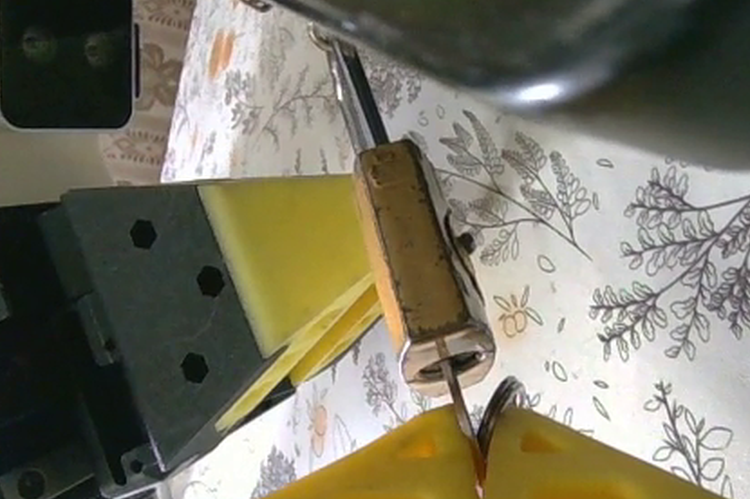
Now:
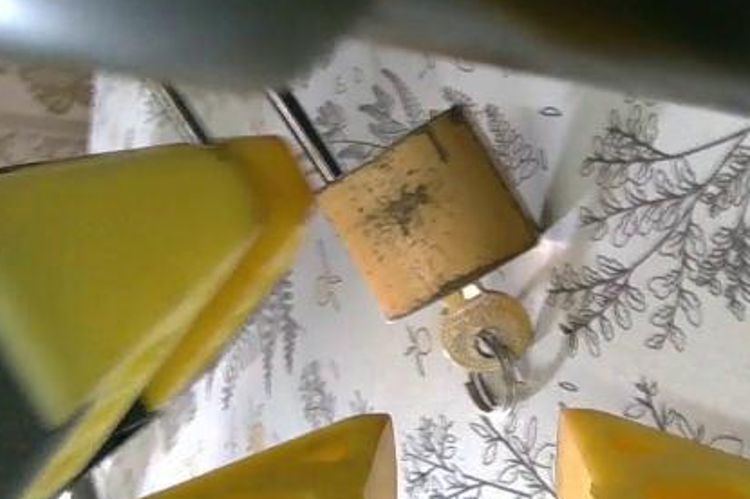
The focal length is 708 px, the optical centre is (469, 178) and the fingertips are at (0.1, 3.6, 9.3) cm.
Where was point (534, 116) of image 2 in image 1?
[590, 165]
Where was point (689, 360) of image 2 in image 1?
[697, 367]
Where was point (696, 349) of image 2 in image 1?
[703, 359]
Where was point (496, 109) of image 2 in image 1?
[559, 155]
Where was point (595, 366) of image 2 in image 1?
[623, 368]
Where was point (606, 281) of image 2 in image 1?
[638, 301]
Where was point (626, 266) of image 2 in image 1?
[654, 291]
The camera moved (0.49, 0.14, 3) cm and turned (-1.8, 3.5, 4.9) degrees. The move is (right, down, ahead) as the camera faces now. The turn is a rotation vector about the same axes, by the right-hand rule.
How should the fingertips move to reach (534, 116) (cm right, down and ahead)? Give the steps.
Same point in image 1: (590, 165)
Lens distortion: small
Corrected for the turn = (590, 165) rotated by (1.8, -3.5, -4.9) degrees = (544, 135)
Shift in y = 135 − 116 = 19 px
Pixels from centre = 135 − 178 = -43 px
Depth = (focal length × move down − pixels from centre × move ahead) / shift = (708 × 0.14 − (-43) × 3) / 19 = (99.12 − (-129)) / 19 = 228.12 / 19 = 12.0 cm
Right of the camera = (x − centre x) × depth / focal length = (534 − 469) × 12.0 / 708 = 1.1 cm
Down from the camera = (y − centre y) × depth / focal length = (116 − 178) × 12.0 / 708 = -1.1 cm
Offset = (right, down, depth) − fingertips = (1.1, -1.1, 12.0) − (0.1, 3.6, 9.3) = (1.0, -4.7, 2.7) cm
Between the fingers? no
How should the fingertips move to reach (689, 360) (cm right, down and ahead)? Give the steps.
Same point in image 1: (697, 367)
Lens distortion: small
Corrected for the turn = (697, 367) rotated by (1.8, -3.5, -4.9) degrees = (663, 322)
Shift in y = 322 − 360 = -38 px
Pixels from centre = 322 − 178 = 144 px
Depth = (focal length × move down − pixels from centre × move ahead) / shift = (708 × 0.14 − 144 × 3) / (-38) = (99.12 − 432) / (-38) = -332.88 / (-38) = 8.8 cm
Right of the camera = (x − centre x) × depth / focal length = (689 − 469) × 8.8 / 708 = 2.7 cm
Down from the camera = (y − centre y) × depth / focal length = (360 − 178) × 8.8 / 708 = 2.3 cm
Offset = (right, down, depth) − fingertips = (2.7, 2.3, 8.8) − (0.1, 3.6, 9.3) = (2.6, -1.3, -0.5) cm
Between the fingers? maybe
